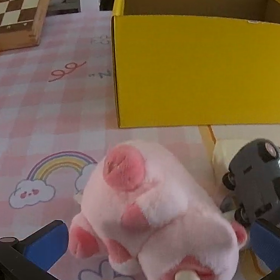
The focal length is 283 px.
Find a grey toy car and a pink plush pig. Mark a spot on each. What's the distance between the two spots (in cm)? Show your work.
Grey toy car: at (263, 184), depth ≈ 15.7 cm
Pink plush pig: at (156, 218), depth ≈ 14.1 cm
Offset across the image ≈ 6.5 cm
Depth offset = 15.7 − 14.1 = 1.6 cm
Total distance = √(offset across the image² + depth offset²) = √(6.5² + 1.6²) = 6.7 cm
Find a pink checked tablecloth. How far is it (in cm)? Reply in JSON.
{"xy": [1, 120], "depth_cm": 28.6}
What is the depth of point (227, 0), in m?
0.38
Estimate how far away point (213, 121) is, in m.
0.29
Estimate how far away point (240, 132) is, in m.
0.29
